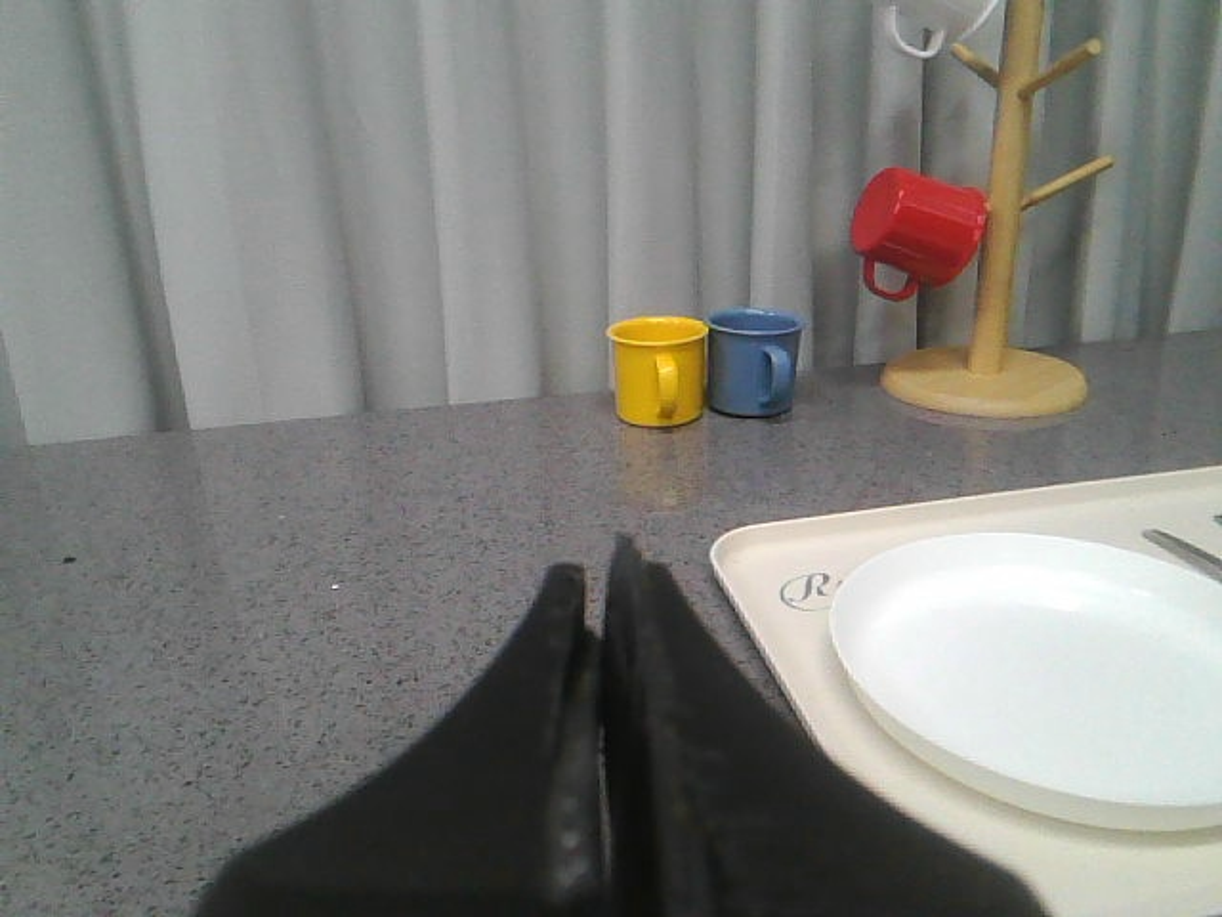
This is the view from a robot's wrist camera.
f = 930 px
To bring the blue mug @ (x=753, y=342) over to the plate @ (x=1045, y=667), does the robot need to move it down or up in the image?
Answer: down
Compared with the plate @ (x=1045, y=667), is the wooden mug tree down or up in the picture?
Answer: up
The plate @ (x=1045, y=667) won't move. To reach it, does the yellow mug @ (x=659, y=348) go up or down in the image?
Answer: down
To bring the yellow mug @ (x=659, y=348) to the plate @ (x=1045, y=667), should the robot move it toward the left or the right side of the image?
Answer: right
